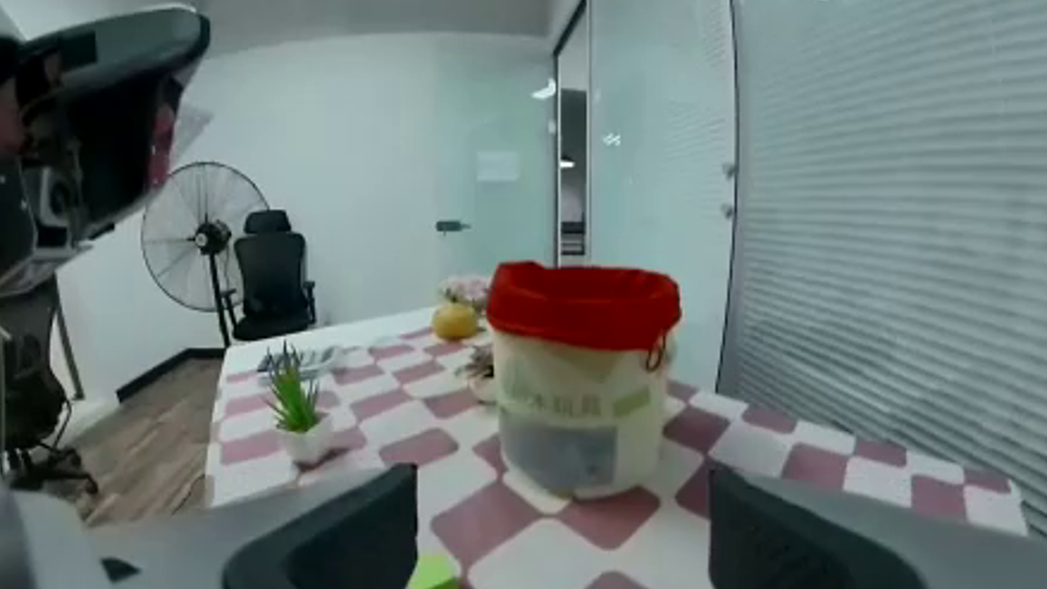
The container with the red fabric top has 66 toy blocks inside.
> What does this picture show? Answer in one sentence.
A robot gripper faces a table with a pink and white checked cover, where a pale container with a red fabric top stands among small plants and other items.
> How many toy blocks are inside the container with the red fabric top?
66 toy blocks
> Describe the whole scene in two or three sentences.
A table with a pink and white checkered covering holds a whitish bucket with a red drawstring top, a small potted green plant, a yellow rounded object and a few other things. Dark gripper fingers reach in from the bottom of the view, and part of some machinery is at the upper left. Behind the table are a large standing fan, a black office chair, a pale wall, and glass panels with blinds on the right.
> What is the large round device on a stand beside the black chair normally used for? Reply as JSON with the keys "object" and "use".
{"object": "standing fan", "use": "moving air to cool a room"}
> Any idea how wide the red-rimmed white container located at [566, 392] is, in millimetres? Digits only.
143
